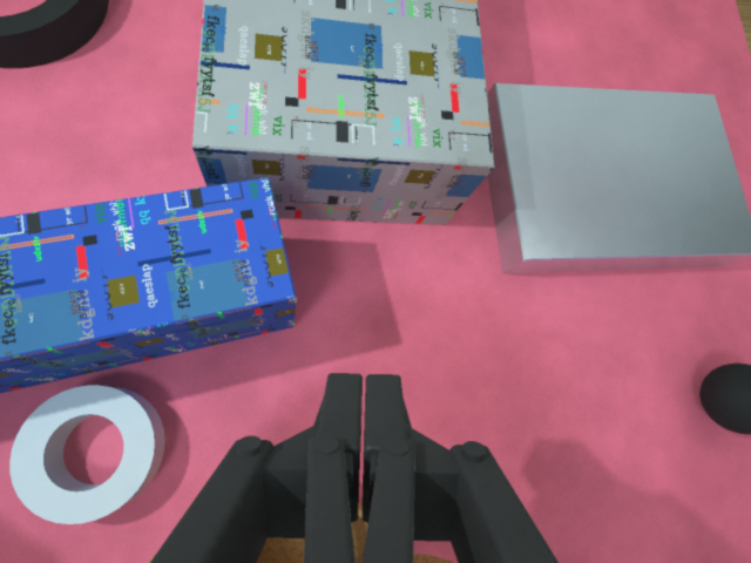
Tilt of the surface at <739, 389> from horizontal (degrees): 49
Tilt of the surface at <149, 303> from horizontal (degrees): 0
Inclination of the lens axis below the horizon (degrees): 72
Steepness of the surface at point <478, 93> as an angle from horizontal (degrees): 0
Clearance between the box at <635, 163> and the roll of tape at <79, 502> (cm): 20
